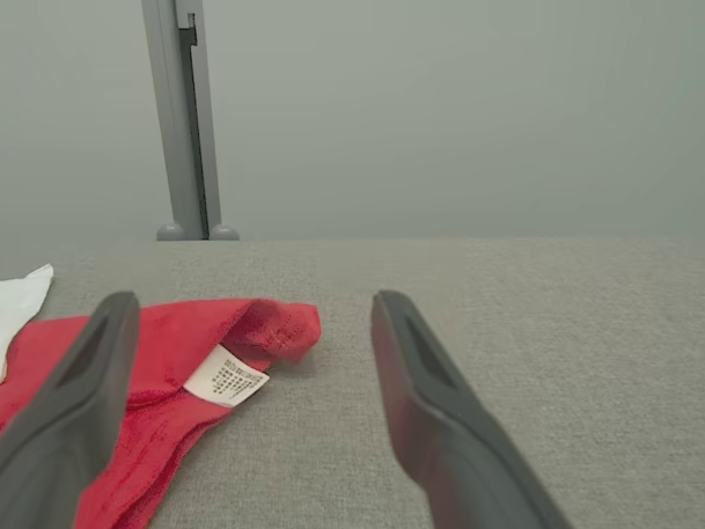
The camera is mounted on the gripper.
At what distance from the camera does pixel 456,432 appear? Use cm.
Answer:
~7.9 cm.
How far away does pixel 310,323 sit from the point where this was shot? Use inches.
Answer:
~10.8 in.
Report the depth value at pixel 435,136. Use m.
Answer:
~0.695 m.
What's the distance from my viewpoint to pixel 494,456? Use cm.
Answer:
~7.6 cm.
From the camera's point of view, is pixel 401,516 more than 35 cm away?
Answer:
No.
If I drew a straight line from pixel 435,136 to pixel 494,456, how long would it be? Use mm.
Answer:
~648 mm.
